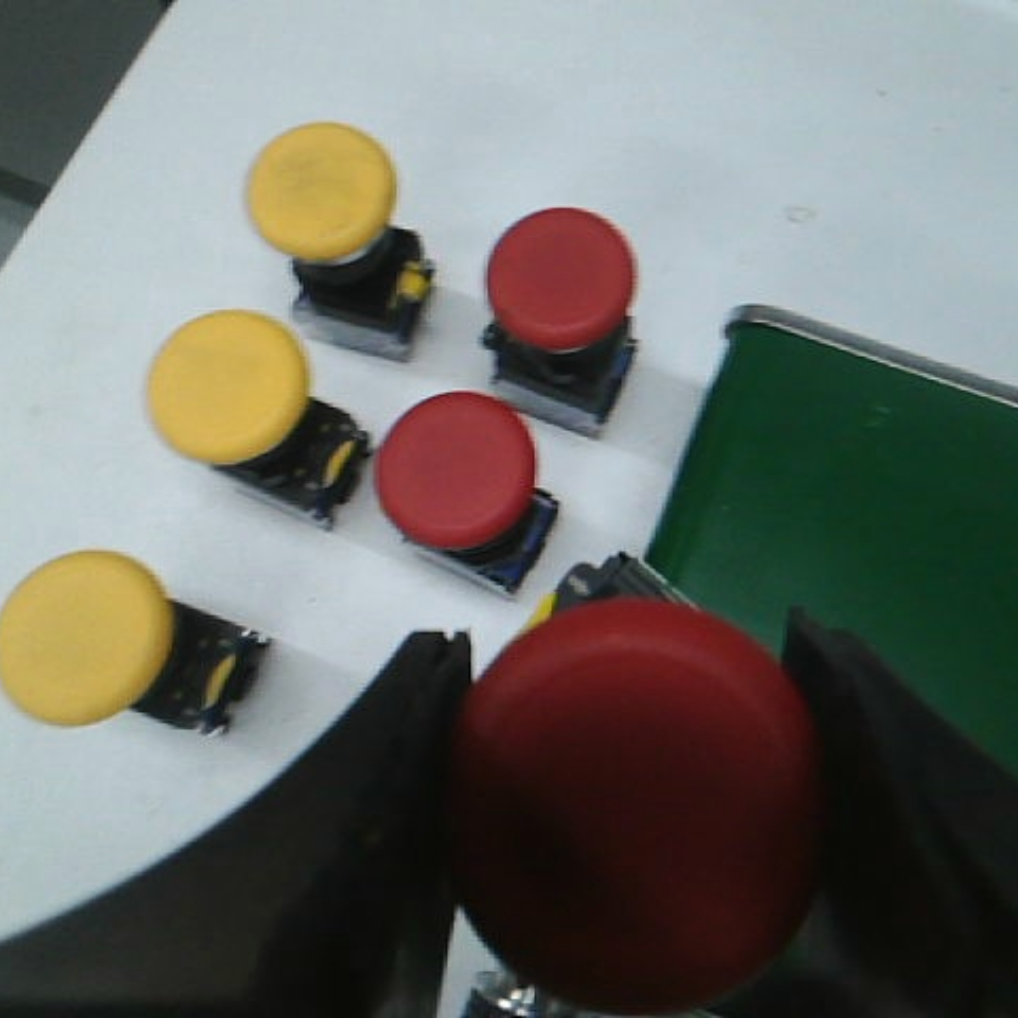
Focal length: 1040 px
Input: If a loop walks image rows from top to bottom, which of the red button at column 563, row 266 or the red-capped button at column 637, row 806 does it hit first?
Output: the red button
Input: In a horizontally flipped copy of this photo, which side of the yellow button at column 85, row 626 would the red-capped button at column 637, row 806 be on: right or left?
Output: left
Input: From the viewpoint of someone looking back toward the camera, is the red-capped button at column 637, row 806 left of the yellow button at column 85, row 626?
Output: yes
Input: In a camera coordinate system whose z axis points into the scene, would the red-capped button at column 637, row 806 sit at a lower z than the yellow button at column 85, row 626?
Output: yes
